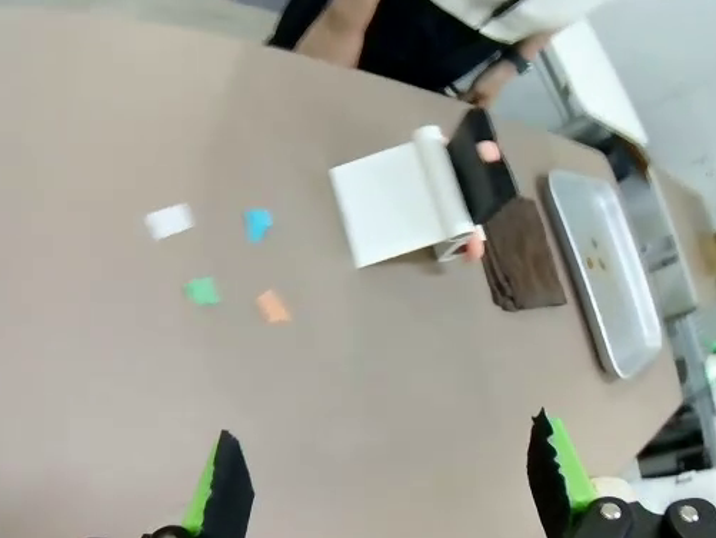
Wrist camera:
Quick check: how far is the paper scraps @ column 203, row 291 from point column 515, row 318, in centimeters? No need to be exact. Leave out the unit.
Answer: 40
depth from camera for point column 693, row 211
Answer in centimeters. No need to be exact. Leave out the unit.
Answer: 247
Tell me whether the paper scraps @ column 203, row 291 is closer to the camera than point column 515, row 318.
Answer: yes
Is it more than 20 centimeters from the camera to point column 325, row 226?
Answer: yes
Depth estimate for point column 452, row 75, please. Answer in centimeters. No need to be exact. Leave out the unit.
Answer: 81
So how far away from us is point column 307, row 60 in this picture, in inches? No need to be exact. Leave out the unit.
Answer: 21
